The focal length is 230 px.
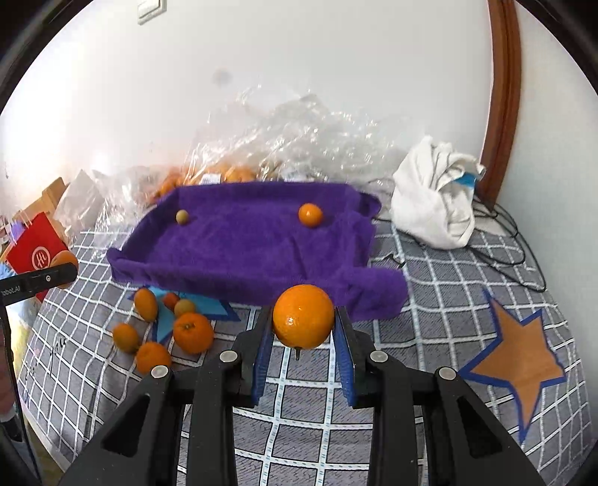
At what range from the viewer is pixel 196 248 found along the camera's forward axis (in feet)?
1.02

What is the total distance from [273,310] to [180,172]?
19.63 inches

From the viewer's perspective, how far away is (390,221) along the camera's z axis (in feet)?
1.09

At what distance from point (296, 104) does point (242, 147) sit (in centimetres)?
14.2

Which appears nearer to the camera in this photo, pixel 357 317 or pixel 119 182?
pixel 357 317

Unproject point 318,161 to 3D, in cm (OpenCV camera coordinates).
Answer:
(2.7, -17.1, 40.1)

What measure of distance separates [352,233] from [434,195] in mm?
126

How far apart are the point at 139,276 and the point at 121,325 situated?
0.08 meters

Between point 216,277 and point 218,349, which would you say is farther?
point 216,277

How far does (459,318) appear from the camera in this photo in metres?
0.20

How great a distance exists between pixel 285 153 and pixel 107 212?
415 millimetres

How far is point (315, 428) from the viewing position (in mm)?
150

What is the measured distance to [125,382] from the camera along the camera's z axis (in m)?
0.17

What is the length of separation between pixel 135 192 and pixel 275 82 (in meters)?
0.38

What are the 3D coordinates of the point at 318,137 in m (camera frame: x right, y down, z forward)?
(0.029, -0.220, 0.394)

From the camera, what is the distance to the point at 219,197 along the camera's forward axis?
387mm

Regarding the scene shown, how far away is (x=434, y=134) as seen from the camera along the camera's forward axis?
16.04 inches

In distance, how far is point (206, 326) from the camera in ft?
0.66

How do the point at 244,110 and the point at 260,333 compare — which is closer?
the point at 260,333

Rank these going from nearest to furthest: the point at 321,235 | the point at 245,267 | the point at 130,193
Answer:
the point at 245,267 → the point at 321,235 → the point at 130,193

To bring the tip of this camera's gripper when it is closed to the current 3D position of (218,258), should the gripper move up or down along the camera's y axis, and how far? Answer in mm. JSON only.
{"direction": "up", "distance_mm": 32}

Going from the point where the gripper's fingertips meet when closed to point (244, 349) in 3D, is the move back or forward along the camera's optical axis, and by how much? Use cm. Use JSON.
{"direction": "back", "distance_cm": 5.0}

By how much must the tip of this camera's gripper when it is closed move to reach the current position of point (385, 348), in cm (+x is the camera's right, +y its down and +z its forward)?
(7.7, 5.2, 6.7)

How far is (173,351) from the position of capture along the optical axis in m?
0.20

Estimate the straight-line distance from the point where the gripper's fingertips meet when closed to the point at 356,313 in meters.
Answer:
0.10

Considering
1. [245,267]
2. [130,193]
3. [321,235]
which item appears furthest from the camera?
[130,193]

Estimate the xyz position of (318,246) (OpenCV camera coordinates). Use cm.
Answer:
(1.9, -1.0, 29.9)
